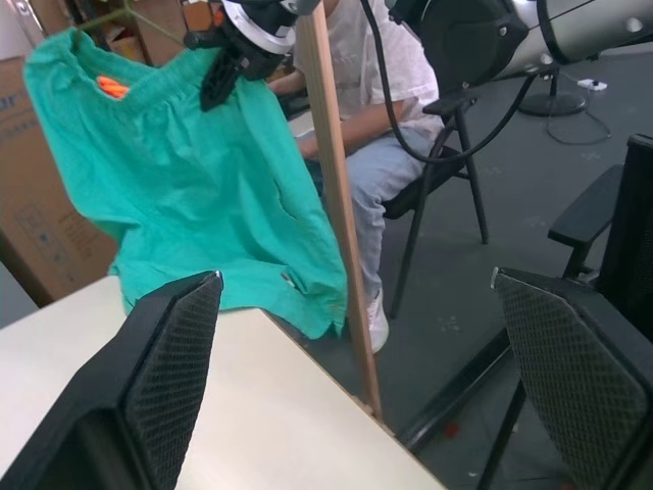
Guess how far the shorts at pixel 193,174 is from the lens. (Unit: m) Maybe 0.444 meters.
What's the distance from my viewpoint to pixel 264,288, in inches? 15.7 inches, roughly.
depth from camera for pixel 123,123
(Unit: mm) 420 millimeters from the camera.
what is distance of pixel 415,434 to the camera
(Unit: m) It's about 0.974 meters away.
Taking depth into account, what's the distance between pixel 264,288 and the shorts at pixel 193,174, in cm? The distance is about 15.7 centimeters.
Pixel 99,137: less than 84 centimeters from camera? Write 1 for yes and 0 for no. 1
